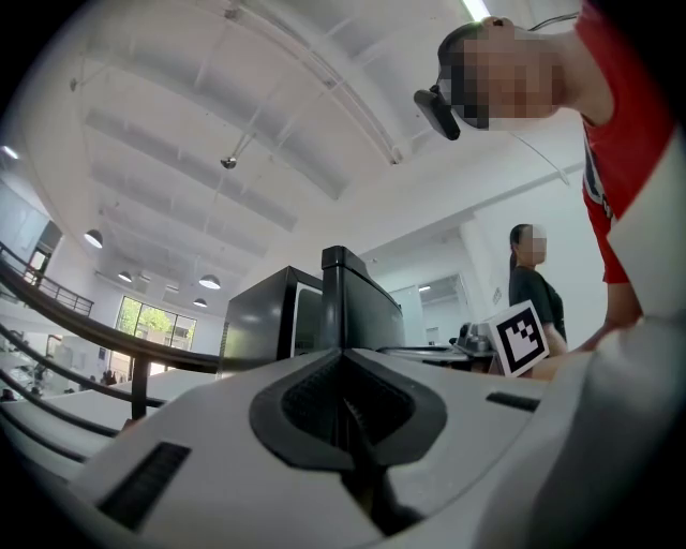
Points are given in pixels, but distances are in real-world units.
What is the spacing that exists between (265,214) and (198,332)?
5.89 m

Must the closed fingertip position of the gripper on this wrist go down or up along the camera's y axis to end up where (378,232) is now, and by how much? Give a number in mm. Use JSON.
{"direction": "up", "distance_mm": 546}

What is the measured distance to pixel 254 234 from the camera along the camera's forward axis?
3.89 meters

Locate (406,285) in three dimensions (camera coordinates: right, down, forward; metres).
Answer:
(1.481, 0.298, 3.575)

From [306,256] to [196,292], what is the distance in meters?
6.22

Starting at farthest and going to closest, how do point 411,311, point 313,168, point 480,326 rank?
point 411,311
point 313,168
point 480,326

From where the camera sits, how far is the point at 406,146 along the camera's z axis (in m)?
1.78

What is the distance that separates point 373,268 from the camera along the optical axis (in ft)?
13.89

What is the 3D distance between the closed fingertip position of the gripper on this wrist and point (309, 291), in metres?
0.18

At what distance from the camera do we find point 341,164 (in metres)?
2.39

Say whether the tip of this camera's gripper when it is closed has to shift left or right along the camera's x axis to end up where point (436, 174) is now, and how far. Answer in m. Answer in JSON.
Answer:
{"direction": "right", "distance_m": 1.100}

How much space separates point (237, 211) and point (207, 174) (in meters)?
1.05

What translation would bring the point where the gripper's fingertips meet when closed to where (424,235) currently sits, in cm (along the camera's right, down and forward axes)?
(88.6, -46.1, 151.1)

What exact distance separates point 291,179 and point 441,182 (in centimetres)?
246.4

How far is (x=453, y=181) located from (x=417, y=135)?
2.538 ft

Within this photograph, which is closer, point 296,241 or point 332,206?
point 332,206

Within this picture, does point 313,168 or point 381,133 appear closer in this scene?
point 381,133

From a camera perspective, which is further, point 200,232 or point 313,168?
point 200,232

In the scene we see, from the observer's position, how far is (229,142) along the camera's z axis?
184.4 centimetres

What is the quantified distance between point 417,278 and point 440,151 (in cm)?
254.8

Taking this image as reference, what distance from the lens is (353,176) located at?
2.60m

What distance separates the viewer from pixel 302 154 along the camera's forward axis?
221.0 centimetres

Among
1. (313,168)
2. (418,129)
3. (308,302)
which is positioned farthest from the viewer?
(313,168)

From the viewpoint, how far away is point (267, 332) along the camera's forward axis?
23.1 cm

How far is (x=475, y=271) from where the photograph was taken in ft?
8.33

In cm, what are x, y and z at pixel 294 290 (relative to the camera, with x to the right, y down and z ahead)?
(-7.8, 2.8, 25.3)

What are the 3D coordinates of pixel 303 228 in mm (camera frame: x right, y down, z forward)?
(-819, -935, 3321)
